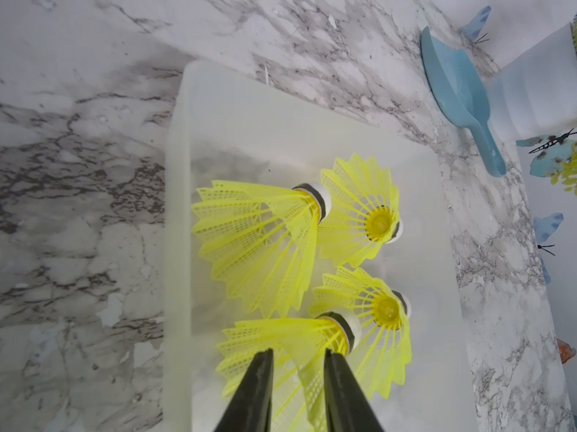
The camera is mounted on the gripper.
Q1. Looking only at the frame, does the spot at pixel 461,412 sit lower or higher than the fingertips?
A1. lower

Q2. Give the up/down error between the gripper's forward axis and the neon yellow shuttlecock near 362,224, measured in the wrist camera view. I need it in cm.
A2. up by 2.2

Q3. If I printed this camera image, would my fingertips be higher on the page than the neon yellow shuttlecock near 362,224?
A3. no

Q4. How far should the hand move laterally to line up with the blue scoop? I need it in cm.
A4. right by 25.4

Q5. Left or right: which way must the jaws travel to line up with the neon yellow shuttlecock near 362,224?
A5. right

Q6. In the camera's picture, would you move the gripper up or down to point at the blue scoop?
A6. up

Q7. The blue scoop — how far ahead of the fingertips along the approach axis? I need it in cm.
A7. 35.7

